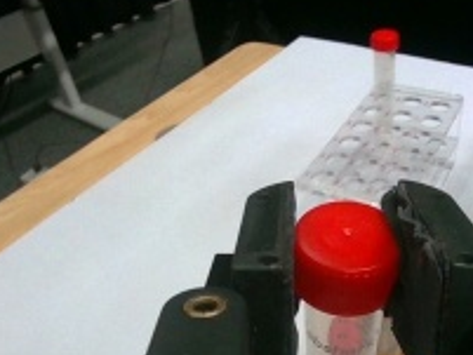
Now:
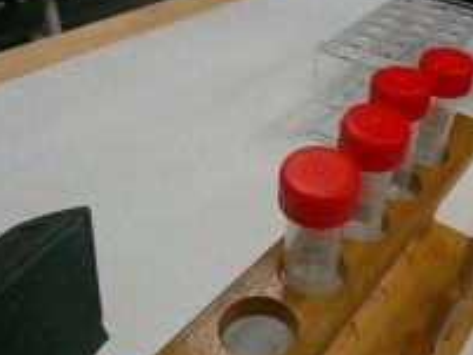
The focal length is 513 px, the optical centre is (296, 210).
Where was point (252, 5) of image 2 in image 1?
[241, 94]
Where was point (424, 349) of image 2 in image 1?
out of view
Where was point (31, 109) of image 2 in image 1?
[49, 263]
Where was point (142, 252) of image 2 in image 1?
out of view
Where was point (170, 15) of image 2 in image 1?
[166, 115]
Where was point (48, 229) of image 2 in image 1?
on the gripper
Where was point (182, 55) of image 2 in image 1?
[179, 171]
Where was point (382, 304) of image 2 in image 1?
out of view
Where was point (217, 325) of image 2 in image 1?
out of view
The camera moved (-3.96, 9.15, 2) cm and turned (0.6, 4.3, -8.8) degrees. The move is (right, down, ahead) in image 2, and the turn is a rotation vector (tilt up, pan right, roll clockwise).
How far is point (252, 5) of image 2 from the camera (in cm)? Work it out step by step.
Same point in image 1: (241, 94)
Lens distortion: small
Without the rotation = (241, 94) rotated by (-0.6, -4.3, 8.8) degrees = (220, 88)
Shift in y = 88 - 5 = 83 px
Pixels from centre = 88 - 210 = -122 px
Depth = (focal length × move down - pixels from centre × move ahead) / shift = (513 × 9.15 - (-122) × 2) / 83 = (4693.95 - (-244)) / 83 = 4937.95 / 83 = 59.5 cm
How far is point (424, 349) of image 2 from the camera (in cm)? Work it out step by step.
Same point in image 1: out of view, so can't triangulate
Depth ≈ 16.1 cm
